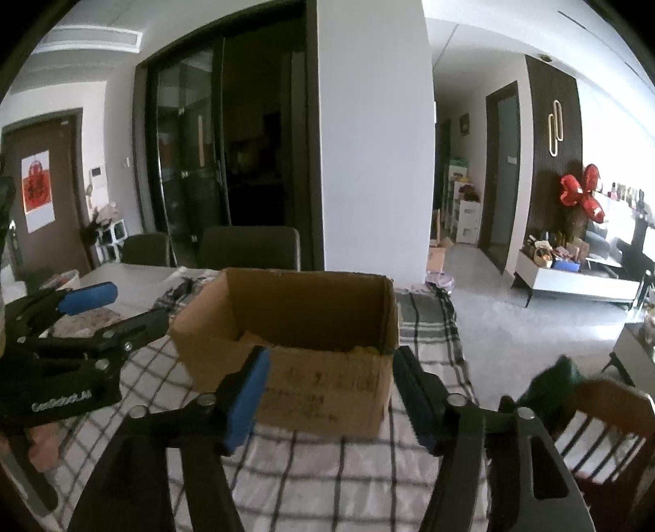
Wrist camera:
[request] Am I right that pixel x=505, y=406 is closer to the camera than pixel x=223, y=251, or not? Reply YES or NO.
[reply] YES
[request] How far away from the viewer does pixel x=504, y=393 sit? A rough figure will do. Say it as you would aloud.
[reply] forty inches
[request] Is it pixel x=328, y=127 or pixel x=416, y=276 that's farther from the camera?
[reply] pixel x=416, y=276
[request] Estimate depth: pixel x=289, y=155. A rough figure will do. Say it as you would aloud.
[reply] fifty-seven inches
